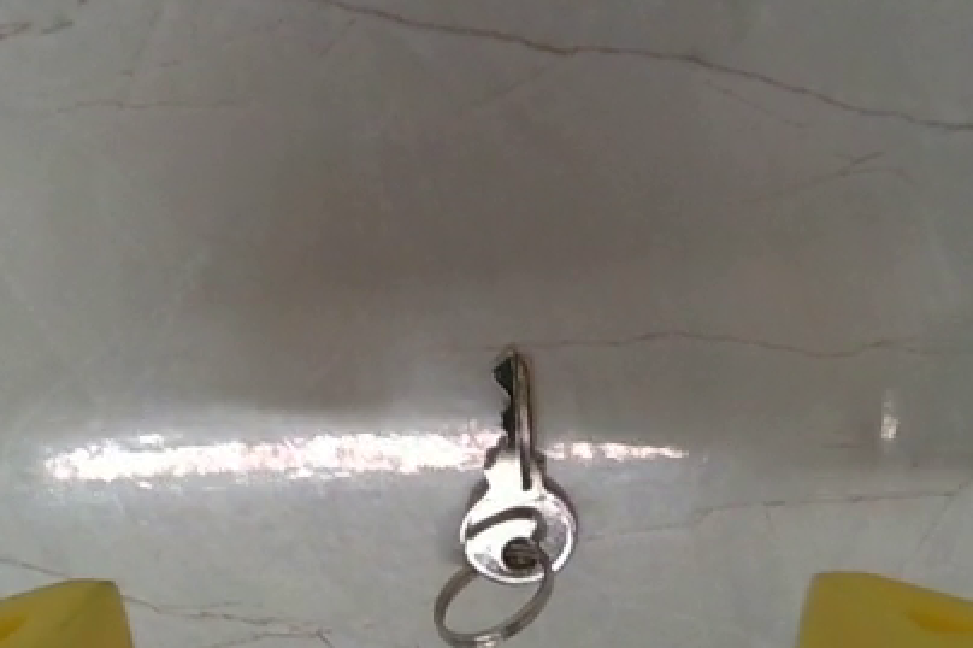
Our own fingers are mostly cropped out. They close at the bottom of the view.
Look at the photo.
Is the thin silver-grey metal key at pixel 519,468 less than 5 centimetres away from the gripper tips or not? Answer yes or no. yes
